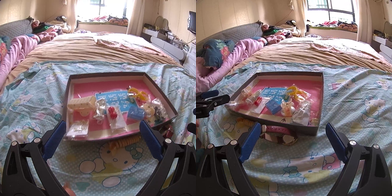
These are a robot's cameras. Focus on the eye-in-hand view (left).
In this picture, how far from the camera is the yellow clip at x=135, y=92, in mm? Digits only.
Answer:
278
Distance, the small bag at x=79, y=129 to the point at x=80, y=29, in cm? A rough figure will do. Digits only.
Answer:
283
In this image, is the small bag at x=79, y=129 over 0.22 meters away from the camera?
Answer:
No.
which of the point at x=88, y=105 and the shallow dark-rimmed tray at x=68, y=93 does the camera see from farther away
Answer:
shallow dark-rimmed tray at x=68, y=93
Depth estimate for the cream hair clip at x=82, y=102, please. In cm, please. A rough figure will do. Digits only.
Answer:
21
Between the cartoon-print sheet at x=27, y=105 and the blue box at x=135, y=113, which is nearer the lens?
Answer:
blue box
